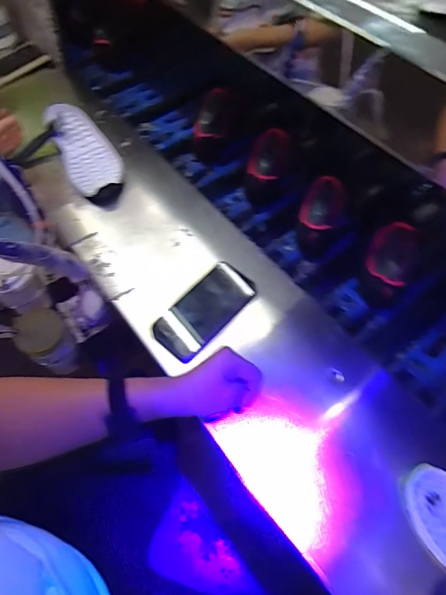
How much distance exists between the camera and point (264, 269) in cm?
64.1

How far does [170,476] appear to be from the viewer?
60.5 centimetres

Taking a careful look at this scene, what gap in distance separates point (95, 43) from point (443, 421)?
3.800 ft

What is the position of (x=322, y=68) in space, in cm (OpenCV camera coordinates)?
(26.7, -61.5, 107.5)

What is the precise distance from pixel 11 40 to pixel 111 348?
2.926 ft

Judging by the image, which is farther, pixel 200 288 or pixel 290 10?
pixel 290 10

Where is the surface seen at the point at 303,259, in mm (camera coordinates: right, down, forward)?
(140, -66, 698)

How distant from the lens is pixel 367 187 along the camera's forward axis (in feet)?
2.63

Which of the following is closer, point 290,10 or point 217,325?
point 217,325

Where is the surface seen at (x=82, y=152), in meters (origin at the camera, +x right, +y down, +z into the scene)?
(-0.284, -0.294, 0.809)

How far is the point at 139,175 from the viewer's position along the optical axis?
80.6cm

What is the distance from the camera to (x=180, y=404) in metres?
0.47

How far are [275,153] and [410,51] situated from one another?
400mm

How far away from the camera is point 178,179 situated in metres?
0.81

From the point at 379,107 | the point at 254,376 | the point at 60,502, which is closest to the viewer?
the point at 254,376

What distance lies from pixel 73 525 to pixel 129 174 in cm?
61.9

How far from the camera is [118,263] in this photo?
65.9 centimetres

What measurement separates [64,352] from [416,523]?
54.6cm

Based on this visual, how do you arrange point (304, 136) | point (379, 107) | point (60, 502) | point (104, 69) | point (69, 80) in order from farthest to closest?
point (104, 69) > point (69, 80) > point (379, 107) > point (304, 136) > point (60, 502)

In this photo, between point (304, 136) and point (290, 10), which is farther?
point (290, 10)

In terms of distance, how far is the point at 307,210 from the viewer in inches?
26.47

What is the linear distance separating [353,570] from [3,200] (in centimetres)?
93.4

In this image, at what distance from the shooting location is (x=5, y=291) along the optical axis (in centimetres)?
66.3
